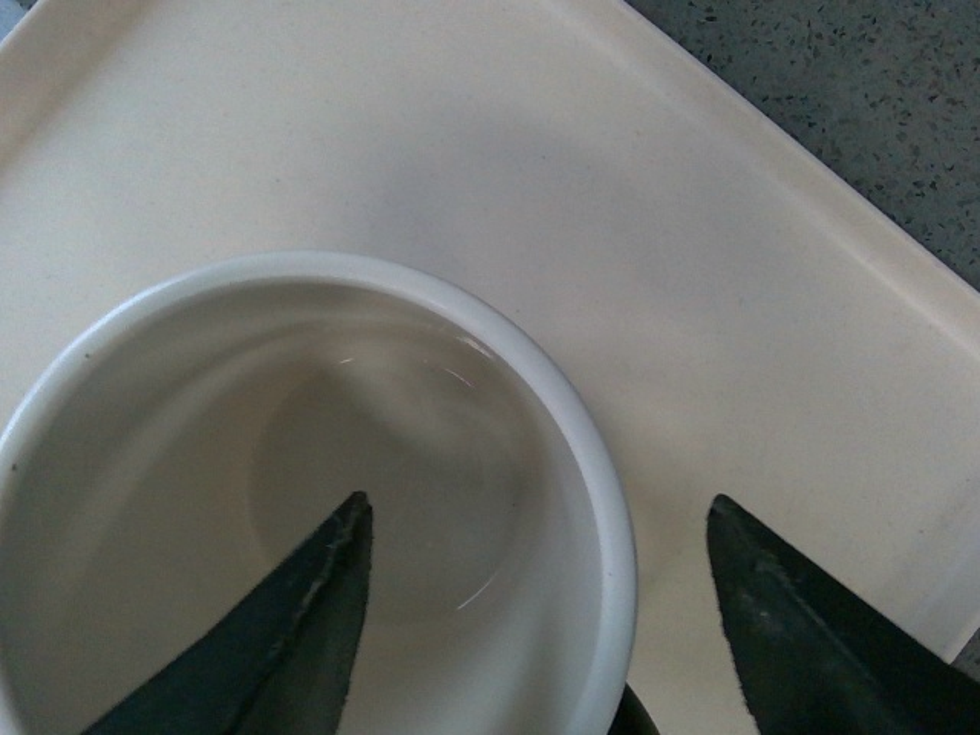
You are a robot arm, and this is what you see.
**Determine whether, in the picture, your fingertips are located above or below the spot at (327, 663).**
above

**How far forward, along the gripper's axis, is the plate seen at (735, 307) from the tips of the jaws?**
88 mm

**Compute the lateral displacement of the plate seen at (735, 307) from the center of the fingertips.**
right by 63 mm

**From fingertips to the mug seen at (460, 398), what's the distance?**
74 mm

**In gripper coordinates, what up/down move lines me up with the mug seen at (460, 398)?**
down by 22 mm

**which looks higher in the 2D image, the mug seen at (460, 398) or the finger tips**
the mug seen at (460, 398)

